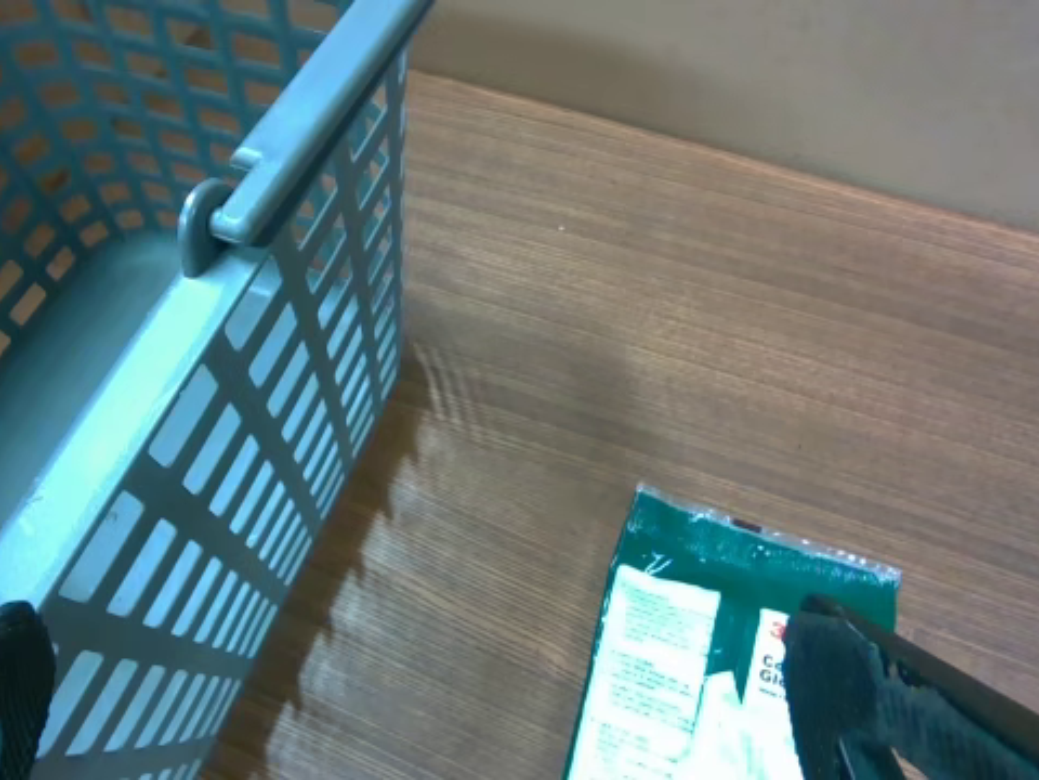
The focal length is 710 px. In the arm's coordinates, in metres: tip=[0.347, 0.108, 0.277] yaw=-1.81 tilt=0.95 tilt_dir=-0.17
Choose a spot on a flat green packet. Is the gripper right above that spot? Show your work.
Flat green packet: pixel (711, 651)
Where the gripper would land: (472, 734)
Error right in the image: about 0.118 m
Error up in the image: about 0.037 m
Image right, in the arm's axes = (cos(yaw), sin(yaw)) = (cos(-1.81), sin(-1.81)) = (-0.237, -0.972)
Image up, in the arm's axes = (-sin(yaw), cos(yaw)) = (0.972, -0.237)
Move = error right * image right + error up * image up = 0.118 * (-0.237, -0.972) + 0.037 * (0.972, -0.237) = (0.008, -0.123) m
Goal = tip + move = (0.347, 0.108) + (0.008, -0.123) = (0.355, -0.015) m
Distance to move = sqrt(0.008^2 + (-0.123)^2) = 0.123 m
Lined up (within 0.02 m)? 0.123 >= 0.02, so no
